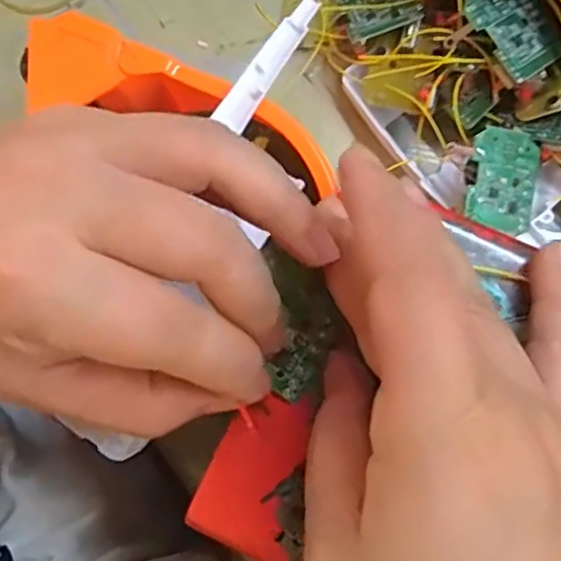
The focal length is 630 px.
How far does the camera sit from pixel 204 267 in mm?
148

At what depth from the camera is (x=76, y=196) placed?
14.2cm

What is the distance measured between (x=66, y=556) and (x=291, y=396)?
6.70 inches

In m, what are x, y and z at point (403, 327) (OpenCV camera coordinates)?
(0.025, 0.009, 0.129)

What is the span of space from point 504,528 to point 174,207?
0.310ft

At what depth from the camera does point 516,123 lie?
262 millimetres

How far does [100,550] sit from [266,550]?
0.513 feet

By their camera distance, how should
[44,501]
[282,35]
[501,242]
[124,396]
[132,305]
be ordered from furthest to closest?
[44,501] → [282,35] → [501,242] → [124,396] → [132,305]

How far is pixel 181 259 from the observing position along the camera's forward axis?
14.7 cm

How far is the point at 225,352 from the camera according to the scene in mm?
158

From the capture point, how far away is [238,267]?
0.15 meters

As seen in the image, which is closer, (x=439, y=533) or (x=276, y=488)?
(x=439, y=533)

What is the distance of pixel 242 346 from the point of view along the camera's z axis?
6.35 inches

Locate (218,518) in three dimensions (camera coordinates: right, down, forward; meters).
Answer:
(-0.017, 0.066, 0.187)

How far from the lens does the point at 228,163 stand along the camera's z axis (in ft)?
0.51

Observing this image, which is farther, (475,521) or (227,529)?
(227,529)

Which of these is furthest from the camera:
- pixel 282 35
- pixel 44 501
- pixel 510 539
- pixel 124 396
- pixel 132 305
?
pixel 44 501

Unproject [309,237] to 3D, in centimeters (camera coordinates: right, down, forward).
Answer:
(0.8, -1.2, 16.6)

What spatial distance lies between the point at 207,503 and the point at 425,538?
0.09m

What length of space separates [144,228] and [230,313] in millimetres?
33

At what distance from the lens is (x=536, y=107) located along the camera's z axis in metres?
0.26

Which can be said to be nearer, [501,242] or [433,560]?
[433,560]
